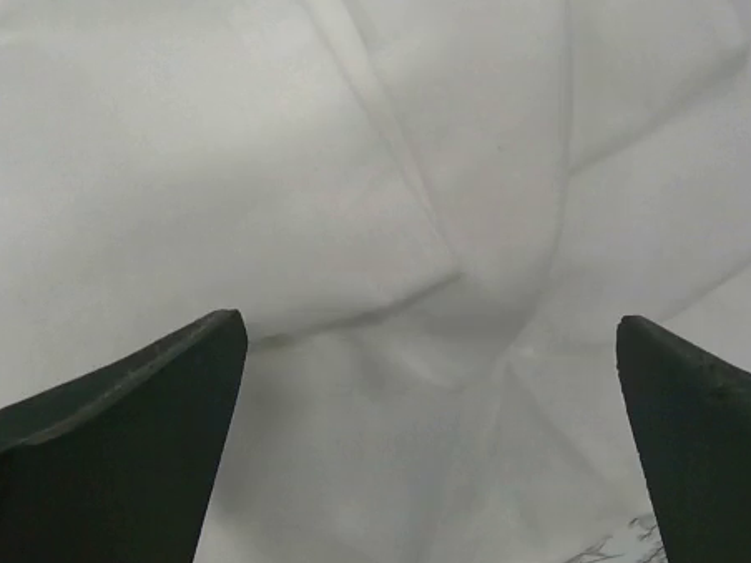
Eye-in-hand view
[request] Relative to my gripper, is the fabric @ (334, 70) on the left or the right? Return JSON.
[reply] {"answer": "left"}
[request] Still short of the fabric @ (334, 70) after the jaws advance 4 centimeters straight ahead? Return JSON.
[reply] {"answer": true}
